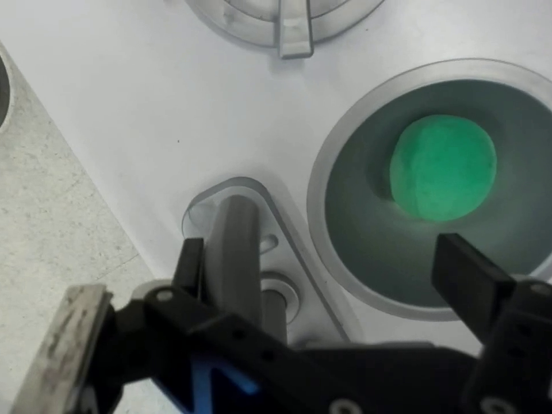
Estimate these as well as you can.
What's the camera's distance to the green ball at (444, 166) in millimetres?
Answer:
283 mm
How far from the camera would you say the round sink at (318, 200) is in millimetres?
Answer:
287 mm
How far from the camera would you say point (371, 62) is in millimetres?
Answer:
264 mm
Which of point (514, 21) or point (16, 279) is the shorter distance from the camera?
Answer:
Point (514, 21)
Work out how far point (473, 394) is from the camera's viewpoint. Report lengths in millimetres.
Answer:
74 mm
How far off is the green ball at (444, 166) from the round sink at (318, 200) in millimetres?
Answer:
84 mm
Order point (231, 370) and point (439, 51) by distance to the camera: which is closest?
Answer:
Point (231, 370)
